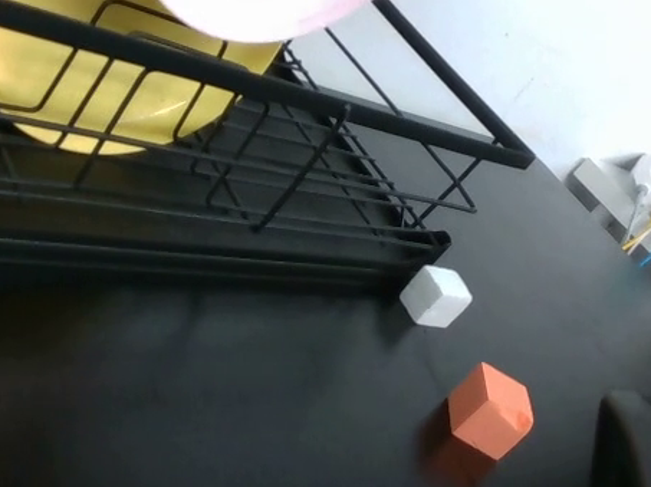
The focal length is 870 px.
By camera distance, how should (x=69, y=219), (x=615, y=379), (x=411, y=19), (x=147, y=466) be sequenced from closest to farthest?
(x=147, y=466)
(x=69, y=219)
(x=615, y=379)
(x=411, y=19)

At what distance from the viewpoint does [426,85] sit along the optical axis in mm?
1032

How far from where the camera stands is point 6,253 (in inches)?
16.47

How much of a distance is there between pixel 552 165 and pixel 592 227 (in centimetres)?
29.8

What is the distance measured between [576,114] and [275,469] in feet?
3.23

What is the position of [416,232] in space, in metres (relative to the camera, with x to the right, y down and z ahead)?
(0.068, -0.009, 0.647)

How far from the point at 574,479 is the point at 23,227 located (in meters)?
0.38

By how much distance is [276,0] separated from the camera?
0.48 m

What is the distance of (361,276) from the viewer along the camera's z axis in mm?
606

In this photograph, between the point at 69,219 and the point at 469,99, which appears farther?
the point at 469,99

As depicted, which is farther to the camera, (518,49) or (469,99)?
(518,49)

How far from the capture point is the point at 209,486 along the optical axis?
1.280 feet

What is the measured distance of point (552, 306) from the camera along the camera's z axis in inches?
31.16

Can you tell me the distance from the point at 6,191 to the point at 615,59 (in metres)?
1.00

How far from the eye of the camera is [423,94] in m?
1.04

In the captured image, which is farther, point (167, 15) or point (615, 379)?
point (615, 379)

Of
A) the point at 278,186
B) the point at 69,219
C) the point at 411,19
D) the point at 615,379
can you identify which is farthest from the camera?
the point at 411,19

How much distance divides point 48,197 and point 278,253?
6.01 inches

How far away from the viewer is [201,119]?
0.55m

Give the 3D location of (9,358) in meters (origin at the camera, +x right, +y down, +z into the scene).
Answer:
(-0.137, 0.050, 0.379)

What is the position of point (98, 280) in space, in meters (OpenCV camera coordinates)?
(-0.118, 0.019, 0.451)

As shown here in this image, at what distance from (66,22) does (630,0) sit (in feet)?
3.18

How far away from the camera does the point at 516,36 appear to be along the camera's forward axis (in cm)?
106.8
